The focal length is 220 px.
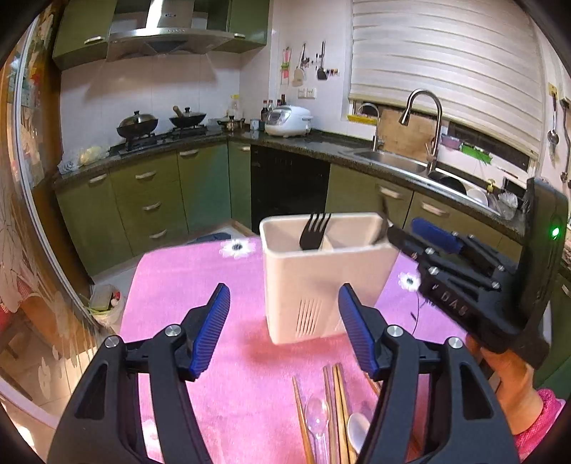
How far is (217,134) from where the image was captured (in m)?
1.448

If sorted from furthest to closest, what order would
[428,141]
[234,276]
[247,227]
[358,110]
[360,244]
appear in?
[247,227] → [358,110] → [428,141] → [234,276] → [360,244]

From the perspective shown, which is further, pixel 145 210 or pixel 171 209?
pixel 171 209

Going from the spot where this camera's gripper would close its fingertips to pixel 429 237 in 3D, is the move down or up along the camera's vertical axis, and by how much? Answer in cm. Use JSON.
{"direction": "up", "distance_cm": 3.1}

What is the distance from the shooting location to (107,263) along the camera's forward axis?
3.795 ft

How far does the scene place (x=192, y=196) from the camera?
1474 mm

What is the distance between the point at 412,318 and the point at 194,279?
14.79 inches

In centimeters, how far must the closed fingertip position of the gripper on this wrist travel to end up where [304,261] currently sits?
5.5

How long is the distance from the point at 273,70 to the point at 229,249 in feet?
5.863

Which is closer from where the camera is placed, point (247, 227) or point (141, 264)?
point (141, 264)

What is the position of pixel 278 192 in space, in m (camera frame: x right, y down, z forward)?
(-0.028, -0.250, 1.290)

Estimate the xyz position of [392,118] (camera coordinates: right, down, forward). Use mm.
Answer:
(678, -719, 1110)

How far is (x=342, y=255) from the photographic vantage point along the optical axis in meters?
0.185

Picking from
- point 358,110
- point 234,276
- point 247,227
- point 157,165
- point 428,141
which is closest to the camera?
point 234,276

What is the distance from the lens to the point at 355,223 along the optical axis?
0.244m

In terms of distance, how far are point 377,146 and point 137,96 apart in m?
1.816

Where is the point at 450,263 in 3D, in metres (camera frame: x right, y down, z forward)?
(0.121, 0.021, 0.125)

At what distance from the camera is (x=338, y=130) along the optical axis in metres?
1.423

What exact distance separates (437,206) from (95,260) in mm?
1900

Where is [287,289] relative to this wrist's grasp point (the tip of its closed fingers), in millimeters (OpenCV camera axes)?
(4, 16, 70)

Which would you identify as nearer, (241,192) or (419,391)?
(419,391)

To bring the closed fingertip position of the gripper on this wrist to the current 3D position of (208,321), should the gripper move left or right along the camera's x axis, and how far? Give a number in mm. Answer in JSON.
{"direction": "left", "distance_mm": 33}

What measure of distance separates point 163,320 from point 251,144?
123.9 cm

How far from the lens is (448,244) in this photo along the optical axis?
168mm

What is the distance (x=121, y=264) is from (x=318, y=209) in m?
1.369

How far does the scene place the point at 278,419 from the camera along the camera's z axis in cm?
17.7

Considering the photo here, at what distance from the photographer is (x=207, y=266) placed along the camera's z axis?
0.389 metres
